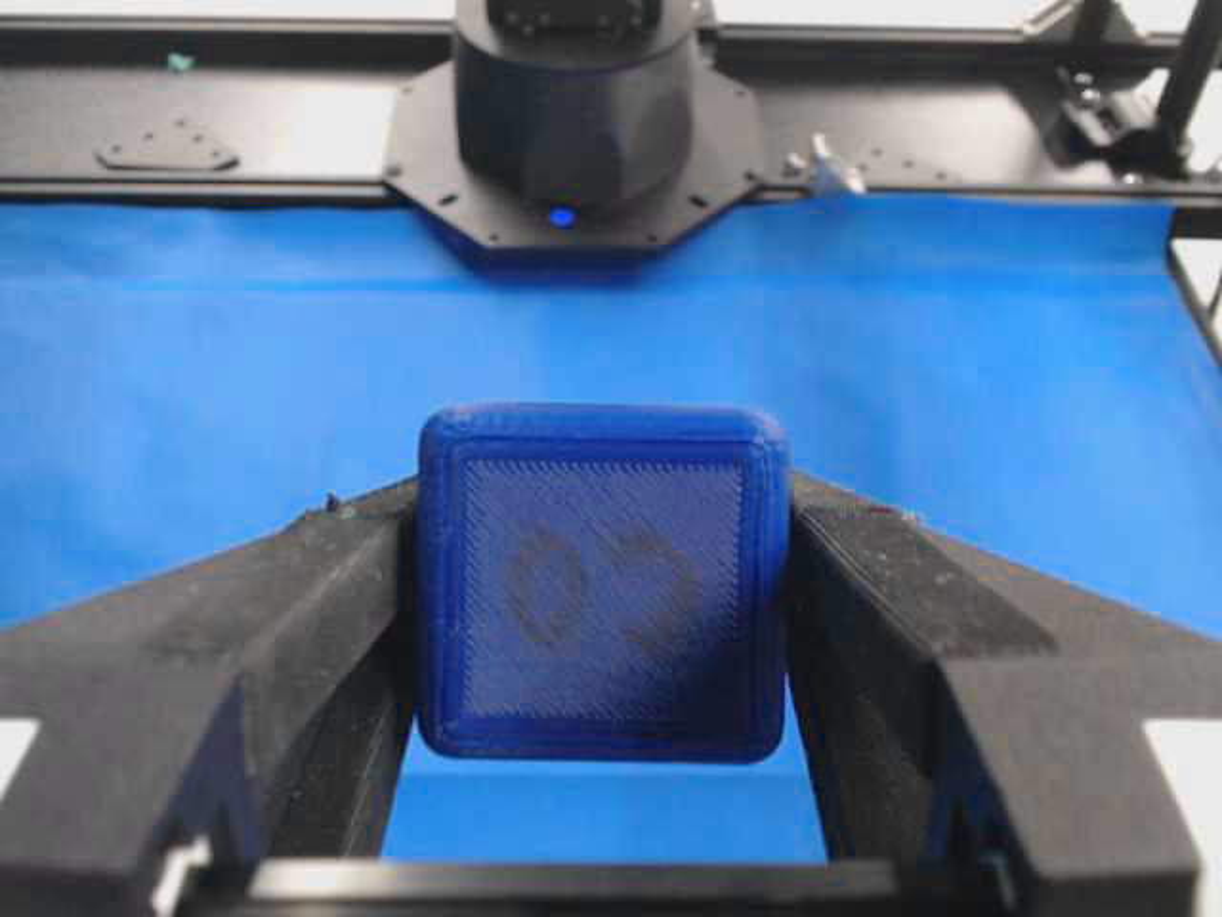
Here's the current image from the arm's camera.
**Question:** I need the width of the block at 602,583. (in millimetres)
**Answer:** 41 millimetres

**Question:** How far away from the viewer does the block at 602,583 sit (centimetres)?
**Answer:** 13.7 centimetres

